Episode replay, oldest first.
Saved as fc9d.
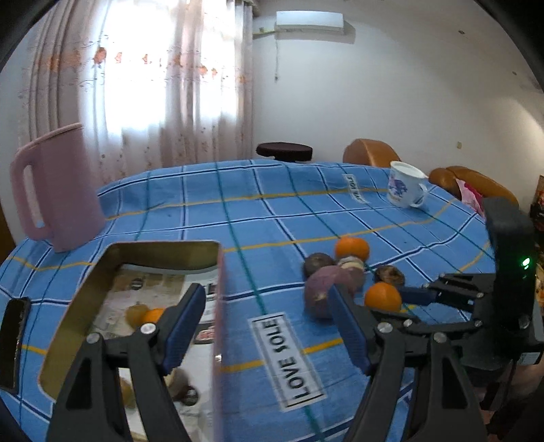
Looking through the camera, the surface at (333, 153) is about two hundred thirty-three centimetres away.
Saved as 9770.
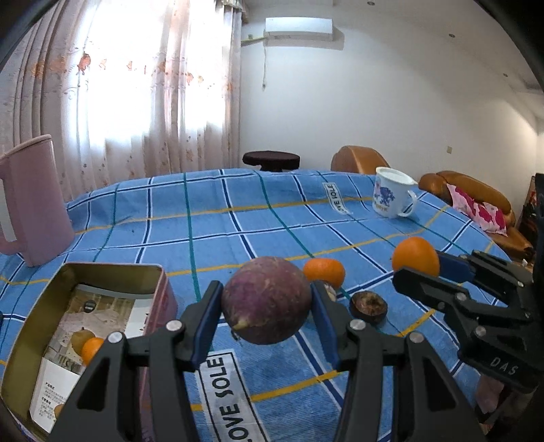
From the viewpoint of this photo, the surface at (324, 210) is forty-one centimetres away.
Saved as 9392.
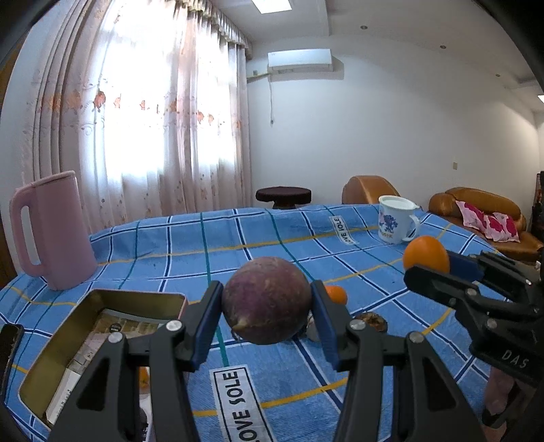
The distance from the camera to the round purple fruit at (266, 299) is nine centimetres.
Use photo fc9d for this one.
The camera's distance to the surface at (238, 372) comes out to fourteen centimetres.
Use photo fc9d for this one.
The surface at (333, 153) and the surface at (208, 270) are two hundred fifty centimetres apart.
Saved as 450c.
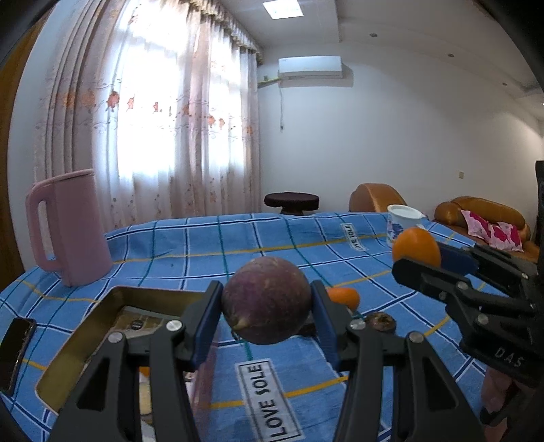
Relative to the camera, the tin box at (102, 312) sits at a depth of eighteen centimetres.
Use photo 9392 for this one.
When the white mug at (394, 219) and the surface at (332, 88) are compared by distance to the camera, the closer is the white mug at (394, 219).
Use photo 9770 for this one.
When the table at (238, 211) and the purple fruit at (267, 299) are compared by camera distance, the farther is the table.
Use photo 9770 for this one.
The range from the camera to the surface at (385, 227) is thirty-seven centimetres.
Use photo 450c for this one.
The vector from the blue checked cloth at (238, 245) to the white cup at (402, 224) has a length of thirty-nine centimetres.
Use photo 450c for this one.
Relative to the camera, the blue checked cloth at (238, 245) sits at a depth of forty-four centimetres.
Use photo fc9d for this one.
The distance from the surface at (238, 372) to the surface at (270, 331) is five centimetres.
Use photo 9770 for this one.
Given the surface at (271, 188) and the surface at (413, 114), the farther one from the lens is the surface at (413, 114).
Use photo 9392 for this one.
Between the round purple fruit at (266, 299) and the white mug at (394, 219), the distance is forty-three centimetres.
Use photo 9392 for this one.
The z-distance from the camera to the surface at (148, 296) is twenty-one centimetres.
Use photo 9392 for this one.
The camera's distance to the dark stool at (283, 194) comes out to two hundred seven centimetres.
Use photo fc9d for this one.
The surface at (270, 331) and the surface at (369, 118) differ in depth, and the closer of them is the surface at (270, 331).
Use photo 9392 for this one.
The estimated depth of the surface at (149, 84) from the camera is ninety-three centimetres.
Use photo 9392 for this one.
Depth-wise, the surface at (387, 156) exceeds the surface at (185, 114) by eighty-one centimetres.
